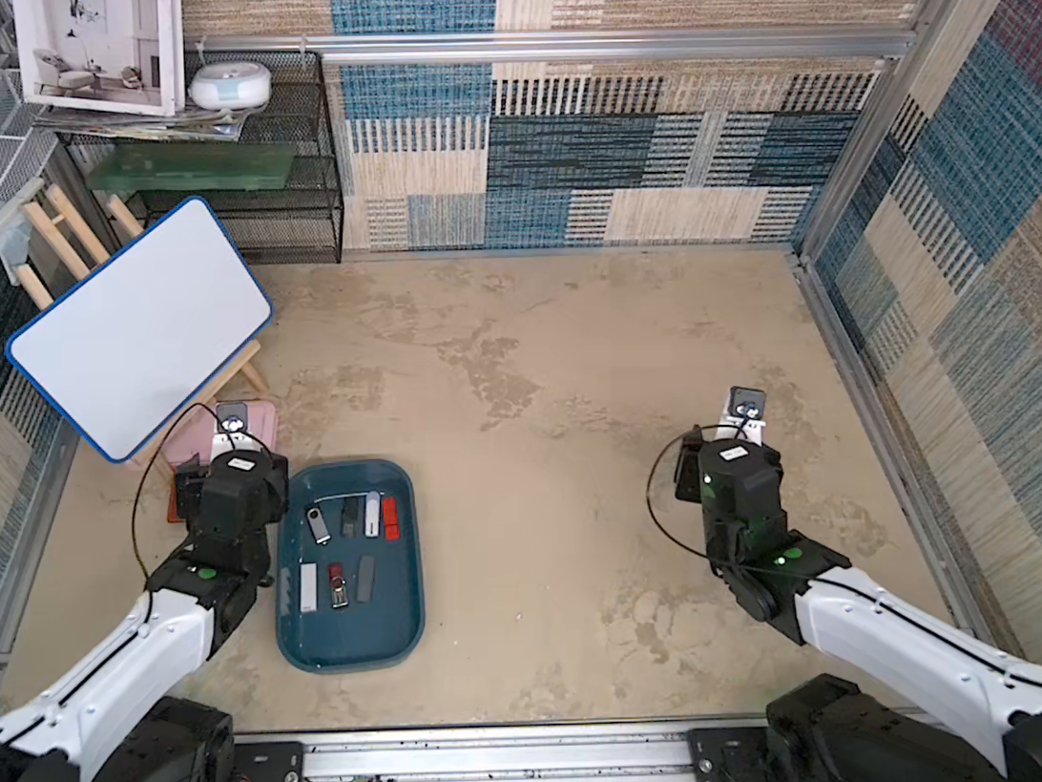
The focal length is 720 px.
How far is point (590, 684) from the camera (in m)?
0.816
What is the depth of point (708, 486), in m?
0.676
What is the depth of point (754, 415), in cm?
73.4
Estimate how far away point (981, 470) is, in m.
0.891
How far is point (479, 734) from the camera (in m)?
0.785
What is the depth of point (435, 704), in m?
0.807
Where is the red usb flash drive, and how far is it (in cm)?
(393, 531), 91.0 cm
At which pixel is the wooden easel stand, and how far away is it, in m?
(68, 255), 0.825 m
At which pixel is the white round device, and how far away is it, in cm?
(221, 84), 88.4 cm
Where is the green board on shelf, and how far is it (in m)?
(130, 165), 1.012 m
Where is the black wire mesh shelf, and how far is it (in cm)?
(276, 195), 117.1 cm
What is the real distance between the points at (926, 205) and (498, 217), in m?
0.607
